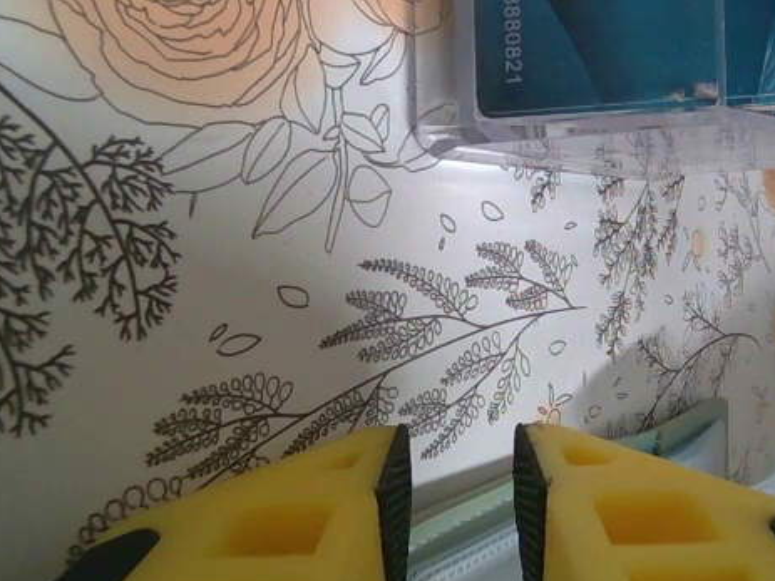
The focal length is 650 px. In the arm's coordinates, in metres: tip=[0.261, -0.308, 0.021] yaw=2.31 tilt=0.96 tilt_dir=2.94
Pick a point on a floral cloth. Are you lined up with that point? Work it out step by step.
Floral cloth: at (196, 262)
Spot straight below the gripper: (385, 432)
Gap right in the image ≈ -0.032 m
Gap up in the image ≈ 0.028 m
Image right, in the arm's axes = (cos(yaw), sin(yaw)) = (cos(2.31), sin(2.31)) = (-0.674, 0.739)
Image up, in the arm's axes = (-sin(yaw), cos(yaw)) = (-0.739, -0.674)
Move = gap right × image right + gap up × image up = -0.032 × (-0.674, 0.739) + 0.028 × (-0.739, -0.674) = (0.001, -0.043) m
Target = tip + move = (0.261, -0.308) + (0.001, -0.043) = (0.262, -0.351) m
Length of the move = √(0.001² + (-0.043)²) = 0.043 m
Lined up (within 0.02 m)? 0.043 ≥ 0.02, so no
